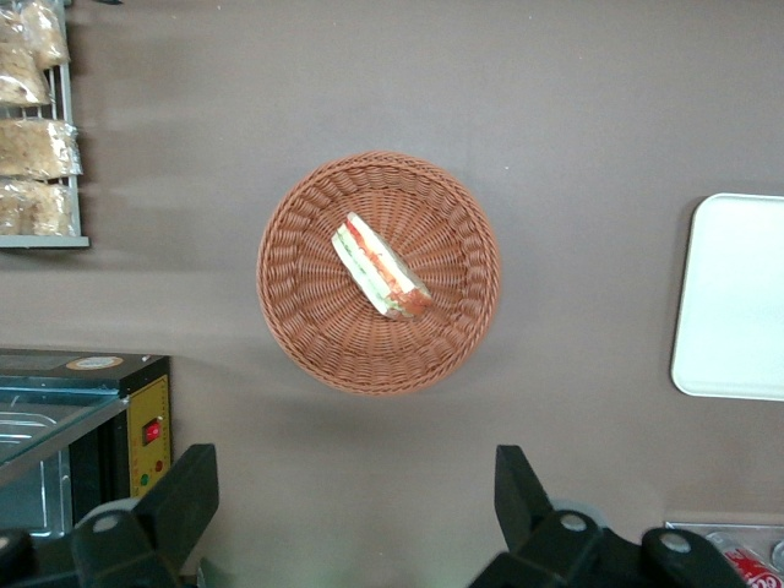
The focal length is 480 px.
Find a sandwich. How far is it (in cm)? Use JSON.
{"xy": [381, 267], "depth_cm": 52.0}
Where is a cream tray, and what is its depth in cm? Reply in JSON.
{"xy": [735, 294], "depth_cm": 61.8}
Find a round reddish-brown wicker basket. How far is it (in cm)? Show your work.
Location: (298, 331)
Endpoints: (293, 188), (464, 359)
Apparent size = sqrt((464 - 293)**2 + (359 - 188)**2) = 242 px
Real size ~ 29.1 cm
Distance from the camera = focal length * real size / apparent size = 480 * 29.1 / 242 = 57.7 cm
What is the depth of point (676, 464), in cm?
65.3
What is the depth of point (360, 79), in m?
0.594
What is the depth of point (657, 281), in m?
0.620
